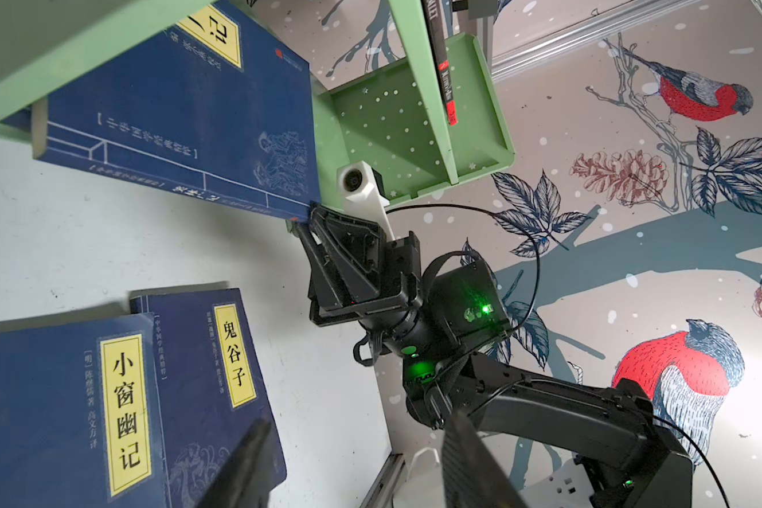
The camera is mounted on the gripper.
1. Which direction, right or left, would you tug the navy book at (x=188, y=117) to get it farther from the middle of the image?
left
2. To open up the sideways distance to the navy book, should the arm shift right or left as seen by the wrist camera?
right
